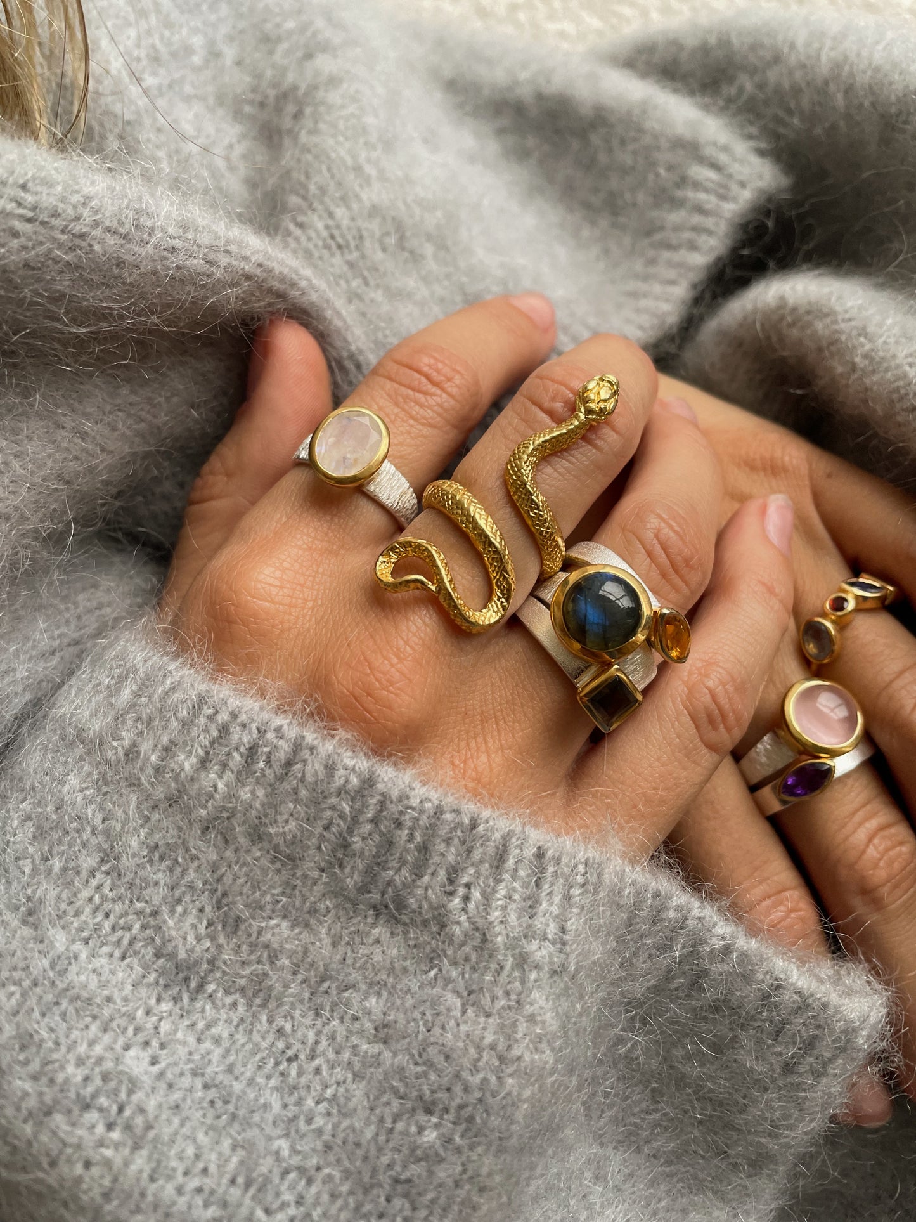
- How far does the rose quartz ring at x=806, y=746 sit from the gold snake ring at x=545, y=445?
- 2.3 inches
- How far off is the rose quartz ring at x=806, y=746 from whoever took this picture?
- 7.3 inches
